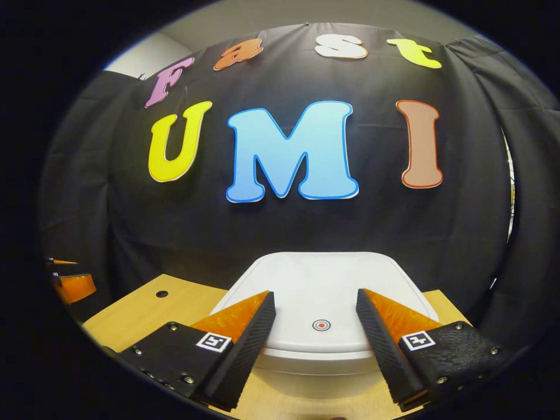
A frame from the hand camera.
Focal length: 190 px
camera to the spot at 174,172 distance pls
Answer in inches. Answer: 20.2 in
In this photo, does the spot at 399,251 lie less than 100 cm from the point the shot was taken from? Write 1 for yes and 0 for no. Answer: 1
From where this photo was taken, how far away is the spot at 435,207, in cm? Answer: 37.7 cm
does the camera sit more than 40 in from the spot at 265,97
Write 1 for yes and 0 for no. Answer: 0
